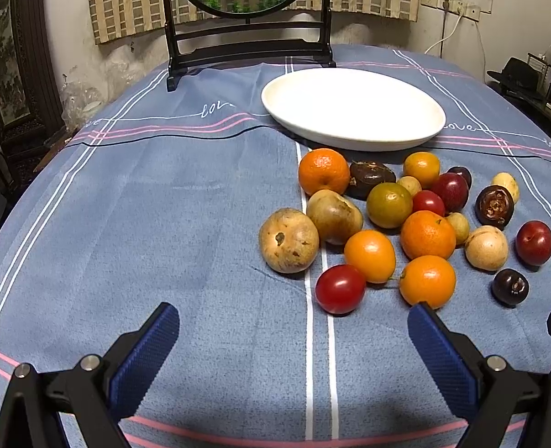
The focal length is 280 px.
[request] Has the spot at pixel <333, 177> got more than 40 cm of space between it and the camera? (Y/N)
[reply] N
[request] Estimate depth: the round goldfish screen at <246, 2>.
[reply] approximately 45 cm
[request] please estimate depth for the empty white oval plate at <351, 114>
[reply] approximately 36 cm
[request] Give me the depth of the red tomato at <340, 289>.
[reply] approximately 16 cm
